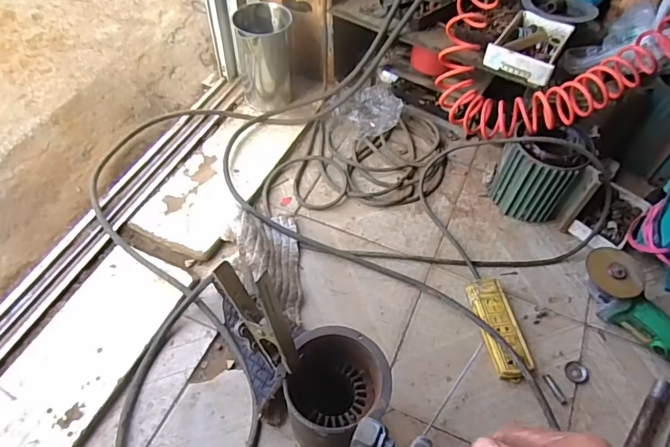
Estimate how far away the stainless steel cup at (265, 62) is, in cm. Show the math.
Endpoints: (261, 1), (261, 111)
Real size ≈ 25.4 cm
Size in pixels = 111 - 1 = 110 px
Focal length ≈ 470 px
Distance from the camera = focal length × real size / size in pixels = 470 × 25.4 / 110 = 108.5 cm
